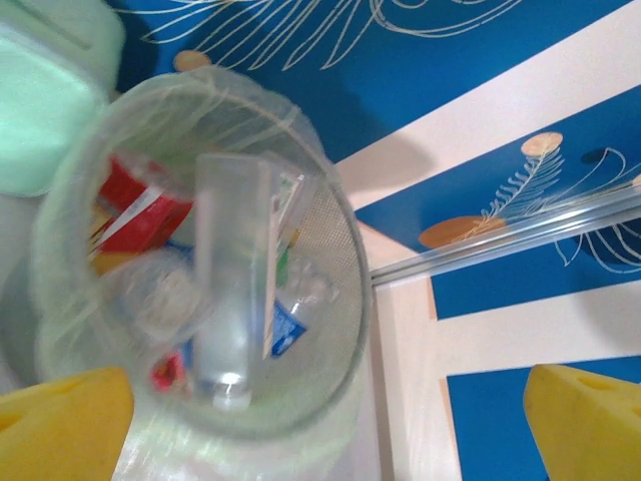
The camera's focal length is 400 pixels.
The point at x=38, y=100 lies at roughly 0.30 m from the camera.
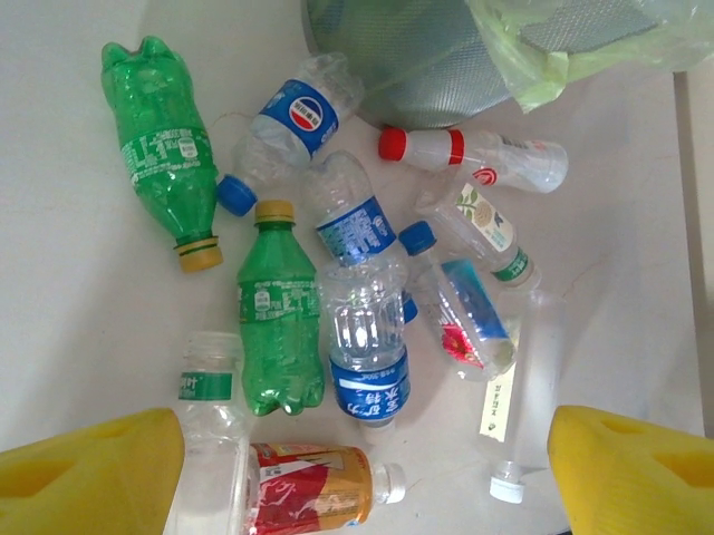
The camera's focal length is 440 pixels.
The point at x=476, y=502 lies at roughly 0.44 m from the camera.
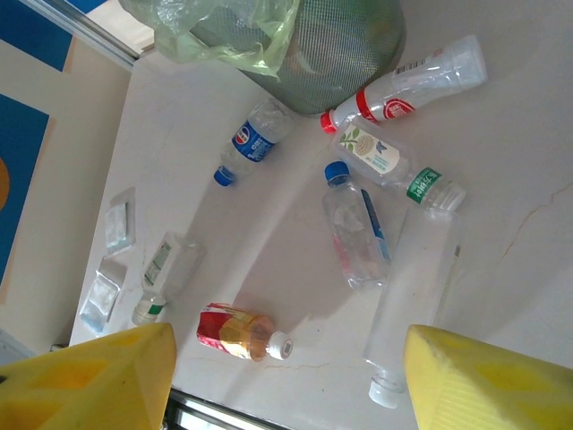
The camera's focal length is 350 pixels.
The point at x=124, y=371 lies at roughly 0.07 m from the camera.
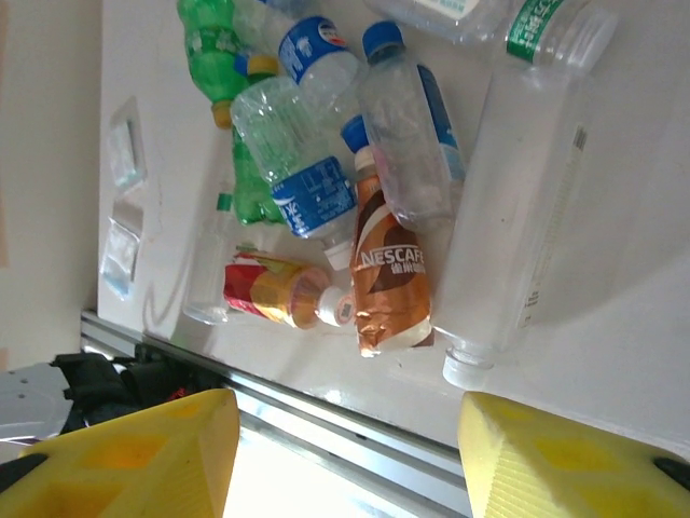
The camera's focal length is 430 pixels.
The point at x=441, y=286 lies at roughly 0.28 m from the camera.
